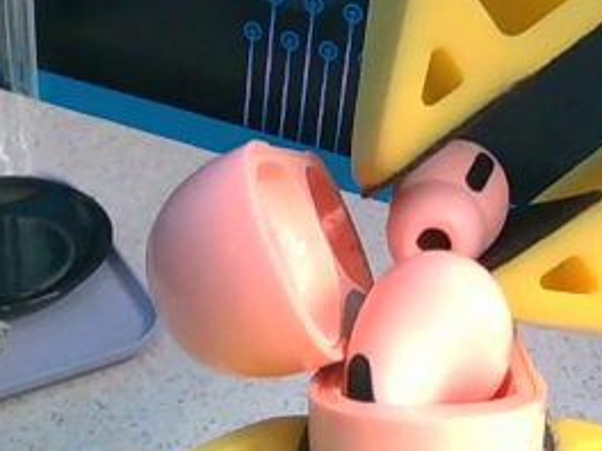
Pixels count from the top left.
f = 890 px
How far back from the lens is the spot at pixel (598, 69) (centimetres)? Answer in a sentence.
The estimated depth of the spot at pixel (598, 69) from the camera is 67.8 cm.

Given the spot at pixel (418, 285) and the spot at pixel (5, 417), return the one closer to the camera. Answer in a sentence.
Of the spot at pixel (5, 417) and the spot at pixel (418, 285), the one nearer the lens is the spot at pixel (418, 285).

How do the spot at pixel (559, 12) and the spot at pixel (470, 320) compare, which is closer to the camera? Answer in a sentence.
Between the spot at pixel (559, 12) and the spot at pixel (470, 320), the one that comes first in depth is the spot at pixel (470, 320).

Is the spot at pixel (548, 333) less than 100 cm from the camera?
Yes.

